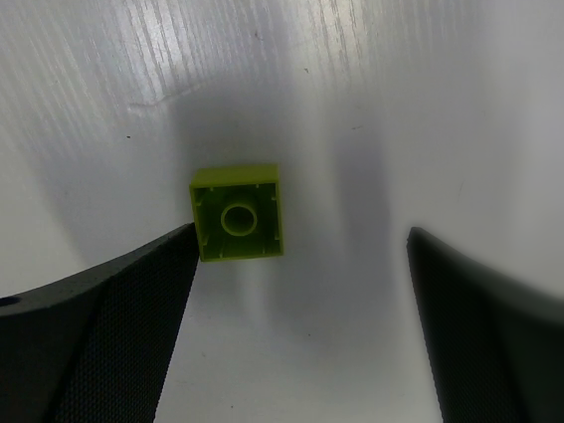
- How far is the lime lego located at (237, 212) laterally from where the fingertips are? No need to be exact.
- left: 2 cm
